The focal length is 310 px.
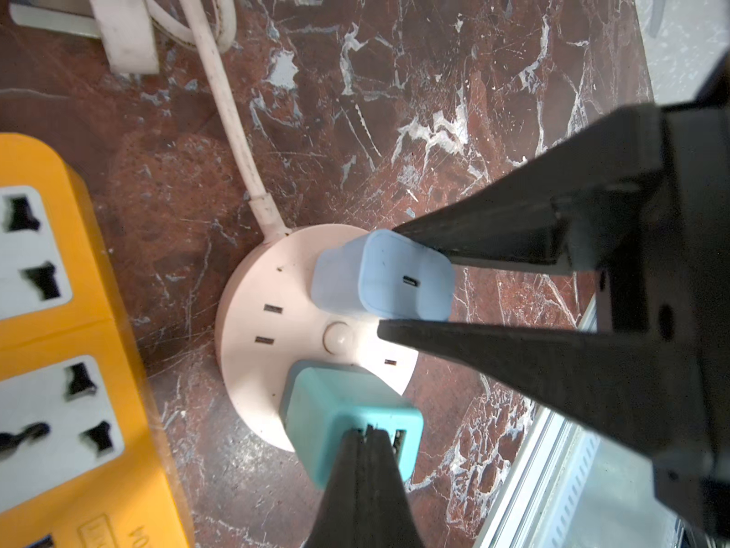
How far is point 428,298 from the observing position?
11.1 cm

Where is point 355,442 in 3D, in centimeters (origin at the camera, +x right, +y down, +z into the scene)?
(-0.3, 4.4, 8.6)

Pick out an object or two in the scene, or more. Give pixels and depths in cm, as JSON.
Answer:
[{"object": "teal charger", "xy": [333, 412], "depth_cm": 9.5}, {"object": "round socket", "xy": [262, 294], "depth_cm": 12.6}]

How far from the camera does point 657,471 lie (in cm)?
9.1

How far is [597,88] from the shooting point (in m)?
0.37

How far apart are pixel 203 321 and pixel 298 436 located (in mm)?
70

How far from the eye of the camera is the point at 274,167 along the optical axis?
0.16m

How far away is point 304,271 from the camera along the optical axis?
135 millimetres

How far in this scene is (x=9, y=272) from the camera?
87mm

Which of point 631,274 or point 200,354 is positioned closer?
point 631,274

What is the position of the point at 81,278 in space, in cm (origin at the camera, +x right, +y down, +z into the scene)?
(-8.9, 0.1, 9.6)

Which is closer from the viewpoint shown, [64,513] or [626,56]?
[64,513]

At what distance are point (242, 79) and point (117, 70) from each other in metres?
0.05

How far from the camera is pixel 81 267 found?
96 millimetres

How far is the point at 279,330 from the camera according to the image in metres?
0.13

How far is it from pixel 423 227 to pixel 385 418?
62 mm

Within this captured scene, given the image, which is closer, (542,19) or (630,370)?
(630,370)
